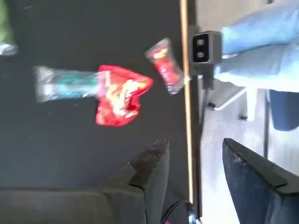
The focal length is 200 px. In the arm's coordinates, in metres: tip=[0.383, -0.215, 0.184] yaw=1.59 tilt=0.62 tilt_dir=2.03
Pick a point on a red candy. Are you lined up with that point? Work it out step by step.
Red candy: pixel (119, 93)
Going straight down, the gripper lands at: (111, 117)
Gap right in the picture: about 0.009 m
Gap up in the picture: about 0.031 m
Picture right, in the arm's axes = (cos(yaw), sin(yaw)) = (cos(1.59), sin(1.59)) = (-0.019, 1.000)
Picture up, in the arm's axes = (-sin(yaw), cos(yaw)) = (-1.000, -0.019)
Move = gap right * picture right + gap up * picture up = 0.009 * (-0.019, 1.000) + 0.031 * (-1.000, -0.019) = (-0.031, 0.008) m
Goal = tip + move = (0.383, -0.215) + (-0.031, 0.008) = (0.352, -0.207) m
Distance to move = sqrt((-0.031)^2 + 0.008^2) = 0.032 m
Lined up (within 0.02 m)? 0.032 >= 0.02, so no
